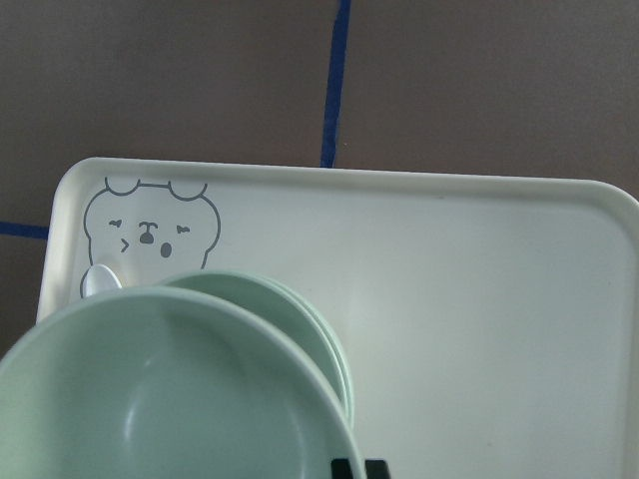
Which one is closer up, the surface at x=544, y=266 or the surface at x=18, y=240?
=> surface at x=544, y=266
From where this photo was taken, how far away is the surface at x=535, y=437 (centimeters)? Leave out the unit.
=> 24.4
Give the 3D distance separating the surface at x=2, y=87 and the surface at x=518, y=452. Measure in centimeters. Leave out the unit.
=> 45.7
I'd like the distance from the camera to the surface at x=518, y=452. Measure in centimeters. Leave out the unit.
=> 24.6
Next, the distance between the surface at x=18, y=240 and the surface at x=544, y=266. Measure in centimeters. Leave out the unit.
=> 37.1
